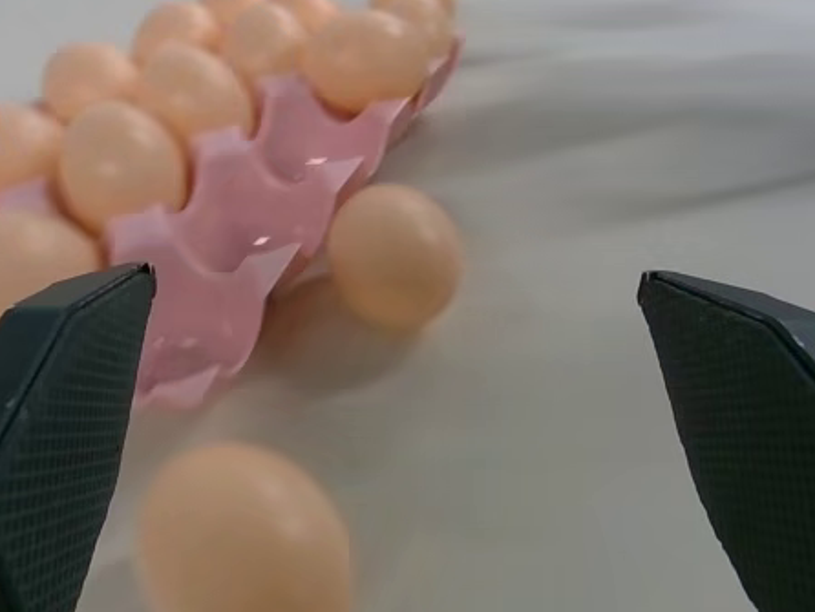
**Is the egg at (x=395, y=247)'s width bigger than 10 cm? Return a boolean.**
false

